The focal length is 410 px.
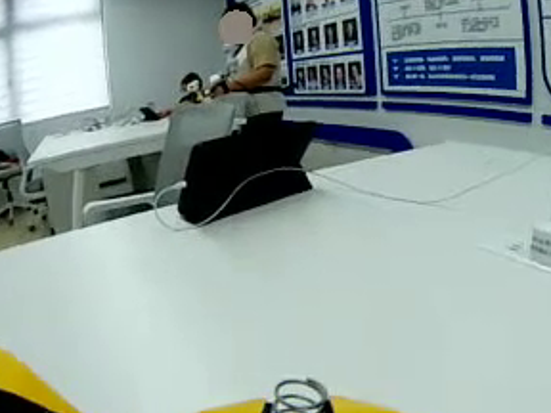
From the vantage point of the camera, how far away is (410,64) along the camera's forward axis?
8.262ft

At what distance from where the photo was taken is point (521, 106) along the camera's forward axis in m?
1.897

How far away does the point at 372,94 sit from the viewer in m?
2.937

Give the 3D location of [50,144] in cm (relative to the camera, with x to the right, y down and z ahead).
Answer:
(-153.0, -42.1, 240.8)

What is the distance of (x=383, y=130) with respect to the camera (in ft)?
9.636

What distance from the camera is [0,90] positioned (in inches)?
136.04

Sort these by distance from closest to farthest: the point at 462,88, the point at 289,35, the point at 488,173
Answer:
the point at 488,173 → the point at 462,88 → the point at 289,35

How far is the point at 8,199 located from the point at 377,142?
3.488 meters

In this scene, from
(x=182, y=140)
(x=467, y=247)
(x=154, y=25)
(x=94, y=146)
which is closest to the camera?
(x=467, y=247)

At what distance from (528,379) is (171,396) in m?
0.242

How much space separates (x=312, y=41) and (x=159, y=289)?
337.5cm

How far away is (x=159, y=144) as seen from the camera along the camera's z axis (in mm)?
1988

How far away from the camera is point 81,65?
3851 mm

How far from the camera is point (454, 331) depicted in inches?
10.97

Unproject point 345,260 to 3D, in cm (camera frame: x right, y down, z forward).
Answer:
(7.4, 5.8, 42.4)

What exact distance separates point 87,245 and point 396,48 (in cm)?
259.7

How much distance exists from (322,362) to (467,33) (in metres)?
2.393

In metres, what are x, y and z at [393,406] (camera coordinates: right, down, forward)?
(0.071, 0.123, 0.218)

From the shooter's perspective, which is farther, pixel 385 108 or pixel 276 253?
pixel 385 108

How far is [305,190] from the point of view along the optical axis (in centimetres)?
70.0

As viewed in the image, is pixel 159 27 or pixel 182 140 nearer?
pixel 182 140

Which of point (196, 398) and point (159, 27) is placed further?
point (159, 27)

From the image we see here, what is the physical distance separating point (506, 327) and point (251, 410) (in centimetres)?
26.2
